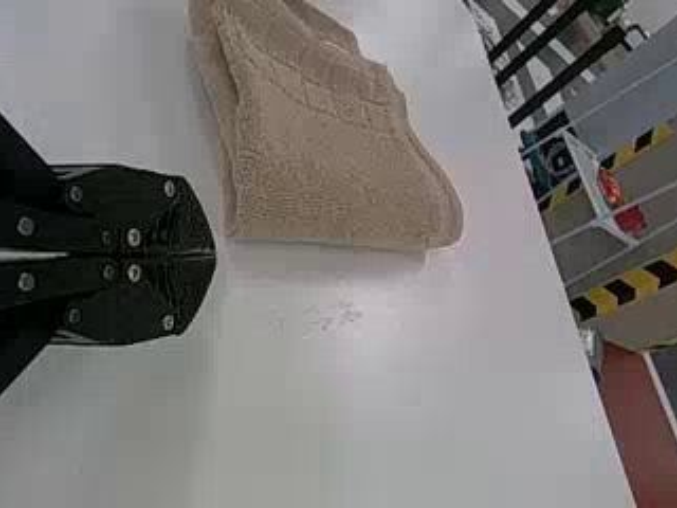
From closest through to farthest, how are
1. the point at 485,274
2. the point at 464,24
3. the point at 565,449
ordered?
the point at 565,449
the point at 485,274
the point at 464,24

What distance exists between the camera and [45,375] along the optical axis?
187 millimetres

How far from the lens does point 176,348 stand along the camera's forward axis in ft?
0.721

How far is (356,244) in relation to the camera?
30.0 cm

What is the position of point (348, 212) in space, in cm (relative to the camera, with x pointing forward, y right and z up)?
(28.2, 0.6, 2.5)

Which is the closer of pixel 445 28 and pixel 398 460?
pixel 398 460

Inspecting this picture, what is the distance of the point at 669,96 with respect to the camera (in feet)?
6.594

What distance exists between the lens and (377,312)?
1.011 feet

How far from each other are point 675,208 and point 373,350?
2107 millimetres

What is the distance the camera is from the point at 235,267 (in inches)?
10.25

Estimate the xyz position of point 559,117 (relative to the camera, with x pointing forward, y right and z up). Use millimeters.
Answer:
(2522, 1258, 777)

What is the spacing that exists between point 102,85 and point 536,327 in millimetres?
386

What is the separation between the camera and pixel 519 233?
48.8 centimetres

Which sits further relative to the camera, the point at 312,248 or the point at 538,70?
the point at 538,70

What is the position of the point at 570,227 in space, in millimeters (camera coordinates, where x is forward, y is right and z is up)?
(2285, 1194, 136)

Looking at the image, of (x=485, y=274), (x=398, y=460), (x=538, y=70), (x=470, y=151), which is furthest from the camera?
(x=538, y=70)

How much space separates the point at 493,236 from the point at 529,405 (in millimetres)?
170

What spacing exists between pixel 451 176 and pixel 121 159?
0.314m

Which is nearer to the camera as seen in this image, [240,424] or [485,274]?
[240,424]

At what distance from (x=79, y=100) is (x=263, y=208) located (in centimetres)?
11.4

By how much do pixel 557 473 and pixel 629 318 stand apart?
2.207 m

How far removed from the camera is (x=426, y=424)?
0.934 feet

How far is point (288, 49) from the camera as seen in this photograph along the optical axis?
324 millimetres
